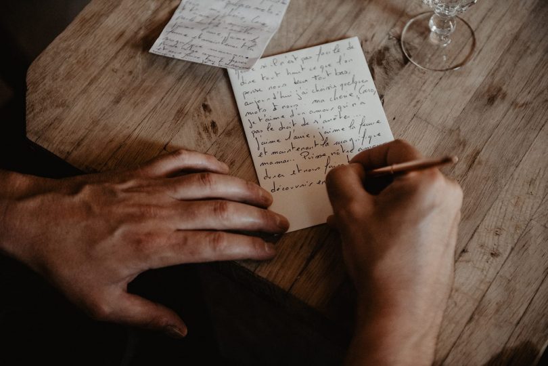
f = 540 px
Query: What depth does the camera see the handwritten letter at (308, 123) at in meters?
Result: 0.447
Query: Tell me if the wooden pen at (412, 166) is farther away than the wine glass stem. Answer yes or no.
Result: No.
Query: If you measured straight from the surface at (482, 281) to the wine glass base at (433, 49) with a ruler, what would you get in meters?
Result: 0.203
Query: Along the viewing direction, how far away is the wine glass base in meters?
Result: 0.472
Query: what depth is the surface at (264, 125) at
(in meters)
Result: 0.447
